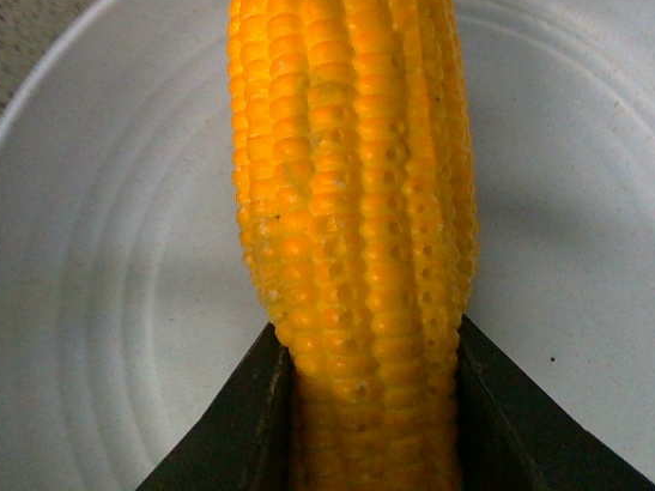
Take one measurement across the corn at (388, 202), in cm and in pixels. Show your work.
Actual size ≈ 4.4 cm
Edges: (238, 208), (473, 199)
Size in the image = √((473 - 238)² + (208 - 199)²) = 235 px
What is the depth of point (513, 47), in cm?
13.7
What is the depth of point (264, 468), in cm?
6.6
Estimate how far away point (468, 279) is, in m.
0.09
